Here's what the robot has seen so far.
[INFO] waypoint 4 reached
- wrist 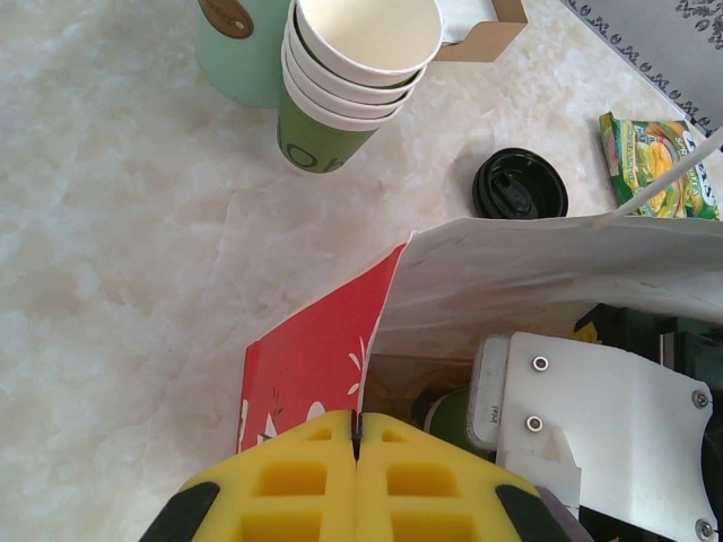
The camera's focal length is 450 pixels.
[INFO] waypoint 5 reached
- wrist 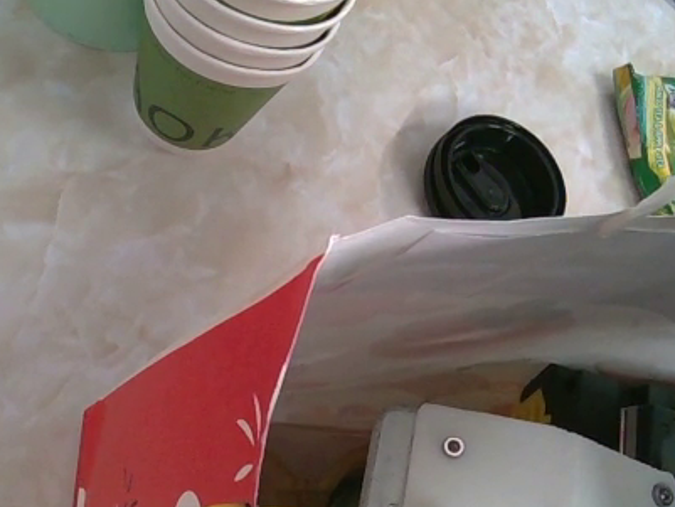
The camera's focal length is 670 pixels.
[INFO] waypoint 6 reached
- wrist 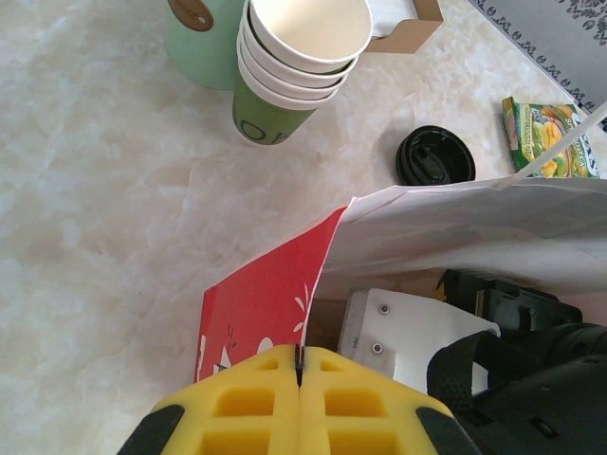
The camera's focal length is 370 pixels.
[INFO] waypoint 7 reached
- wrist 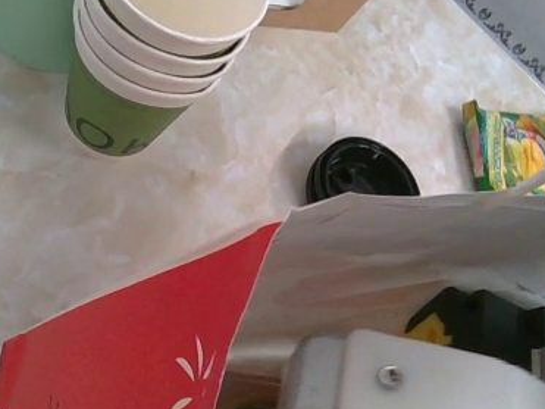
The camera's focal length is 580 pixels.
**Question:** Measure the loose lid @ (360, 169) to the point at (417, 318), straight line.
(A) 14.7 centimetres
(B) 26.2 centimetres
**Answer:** (B) 26.2 centimetres

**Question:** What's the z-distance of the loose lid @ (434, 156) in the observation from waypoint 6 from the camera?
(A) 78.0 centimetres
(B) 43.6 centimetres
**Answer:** (B) 43.6 centimetres

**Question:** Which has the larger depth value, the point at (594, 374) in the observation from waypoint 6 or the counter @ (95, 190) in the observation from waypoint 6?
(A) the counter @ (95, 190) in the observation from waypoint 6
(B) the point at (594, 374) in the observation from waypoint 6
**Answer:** (A) the counter @ (95, 190) in the observation from waypoint 6

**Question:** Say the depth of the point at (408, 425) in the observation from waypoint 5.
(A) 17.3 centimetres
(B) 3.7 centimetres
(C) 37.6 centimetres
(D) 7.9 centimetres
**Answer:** (A) 17.3 centimetres

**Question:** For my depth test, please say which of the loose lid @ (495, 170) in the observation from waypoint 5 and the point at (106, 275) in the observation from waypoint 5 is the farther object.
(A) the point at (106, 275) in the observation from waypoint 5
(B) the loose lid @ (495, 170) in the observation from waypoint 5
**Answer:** (B) the loose lid @ (495, 170) in the observation from waypoint 5

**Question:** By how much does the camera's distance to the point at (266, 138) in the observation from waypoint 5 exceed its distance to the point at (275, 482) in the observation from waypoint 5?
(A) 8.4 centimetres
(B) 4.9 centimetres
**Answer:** (A) 8.4 centimetres

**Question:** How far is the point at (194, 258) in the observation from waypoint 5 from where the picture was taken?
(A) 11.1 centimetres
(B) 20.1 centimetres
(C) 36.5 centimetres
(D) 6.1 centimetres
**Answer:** (C) 36.5 centimetres

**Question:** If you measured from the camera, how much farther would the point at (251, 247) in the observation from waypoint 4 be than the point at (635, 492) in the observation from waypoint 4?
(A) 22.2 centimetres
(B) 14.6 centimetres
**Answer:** (A) 22.2 centimetres

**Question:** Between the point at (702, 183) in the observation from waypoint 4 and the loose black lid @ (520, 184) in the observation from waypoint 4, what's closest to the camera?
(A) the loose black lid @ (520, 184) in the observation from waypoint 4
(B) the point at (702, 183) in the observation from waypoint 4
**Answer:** (A) the loose black lid @ (520, 184) in the observation from waypoint 4

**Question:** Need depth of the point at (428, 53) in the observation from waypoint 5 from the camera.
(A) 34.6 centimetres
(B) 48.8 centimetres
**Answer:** (B) 48.8 centimetres

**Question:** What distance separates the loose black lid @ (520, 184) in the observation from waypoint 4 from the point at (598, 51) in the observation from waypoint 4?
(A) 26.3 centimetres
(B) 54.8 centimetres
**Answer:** (A) 26.3 centimetres

